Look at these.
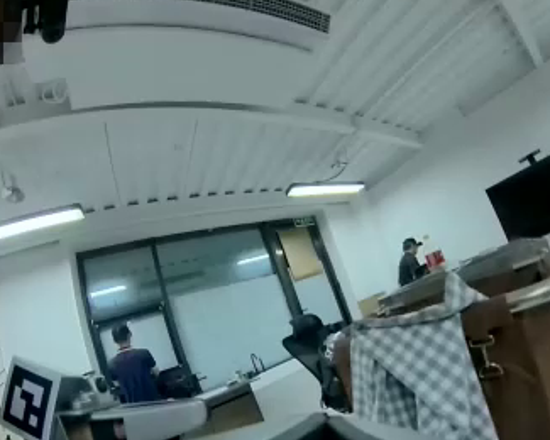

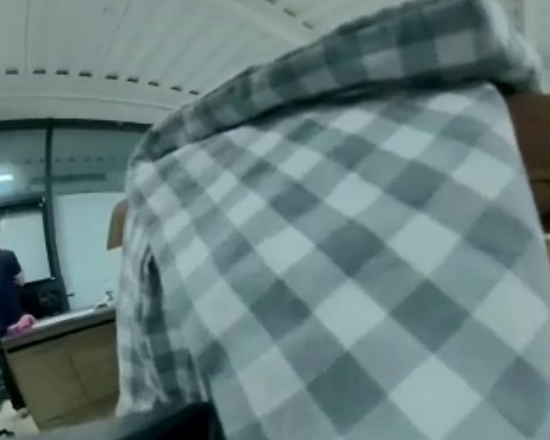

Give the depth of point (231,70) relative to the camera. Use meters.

It's 2.86 m away.

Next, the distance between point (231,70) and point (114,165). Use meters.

Roughly 1.70 m in a straight line.

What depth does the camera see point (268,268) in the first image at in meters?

Its depth is about 3.88 m.

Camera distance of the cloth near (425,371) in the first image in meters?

I'd say 0.23 m.

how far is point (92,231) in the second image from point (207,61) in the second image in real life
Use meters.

It's about 2.16 m.

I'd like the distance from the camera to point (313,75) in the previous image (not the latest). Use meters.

Somewhere near 2.19 m.

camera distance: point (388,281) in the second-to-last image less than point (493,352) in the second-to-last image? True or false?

False.

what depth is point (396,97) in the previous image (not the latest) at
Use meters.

Point (396,97) in the previous image (not the latest) sits about 2.62 m away.

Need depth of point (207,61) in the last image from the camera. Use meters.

2.67 m.

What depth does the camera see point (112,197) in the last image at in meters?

Approximately 2.92 m.

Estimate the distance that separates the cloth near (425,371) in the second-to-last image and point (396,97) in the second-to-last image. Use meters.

My estimate is 3.09 m.

